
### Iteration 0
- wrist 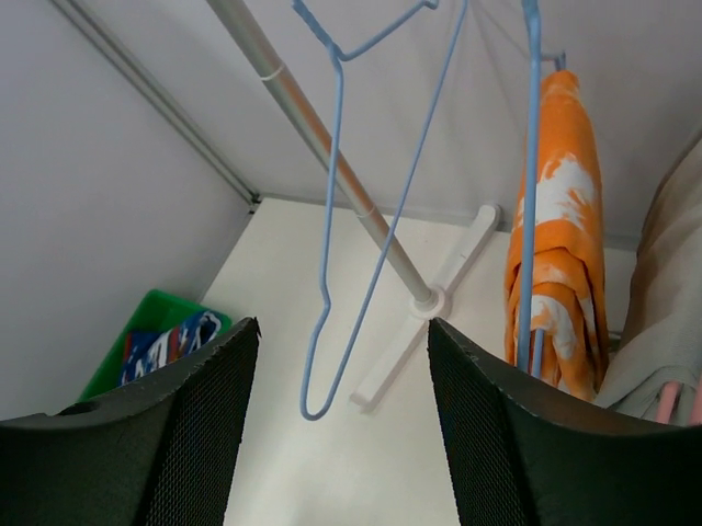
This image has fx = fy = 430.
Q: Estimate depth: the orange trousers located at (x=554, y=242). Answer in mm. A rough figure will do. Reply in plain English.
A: Depth: 242 millimeters.
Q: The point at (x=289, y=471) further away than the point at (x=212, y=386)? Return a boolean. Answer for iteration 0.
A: True

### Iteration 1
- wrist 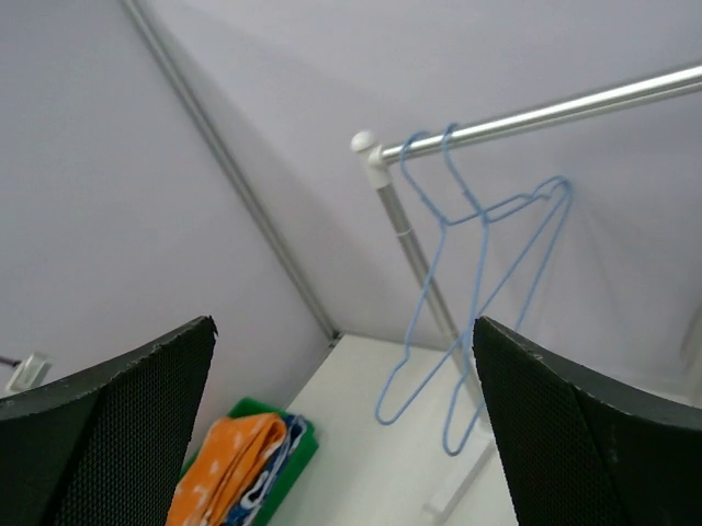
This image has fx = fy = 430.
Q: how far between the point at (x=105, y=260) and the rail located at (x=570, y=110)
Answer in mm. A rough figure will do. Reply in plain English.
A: Somewhere around 771 millimeters.
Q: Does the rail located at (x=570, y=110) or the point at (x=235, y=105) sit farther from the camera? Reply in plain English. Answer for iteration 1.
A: The point at (x=235, y=105) lies farther out.
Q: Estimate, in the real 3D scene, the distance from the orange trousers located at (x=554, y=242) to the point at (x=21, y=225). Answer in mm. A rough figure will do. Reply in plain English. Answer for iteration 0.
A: I get 750 millimeters.
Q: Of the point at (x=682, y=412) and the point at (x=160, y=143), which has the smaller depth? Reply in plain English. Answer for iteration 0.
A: It looks like the point at (x=682, y=412) is nearer.
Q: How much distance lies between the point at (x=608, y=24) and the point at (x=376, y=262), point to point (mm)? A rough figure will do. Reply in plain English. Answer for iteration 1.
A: Estimated: 564 millimeters.
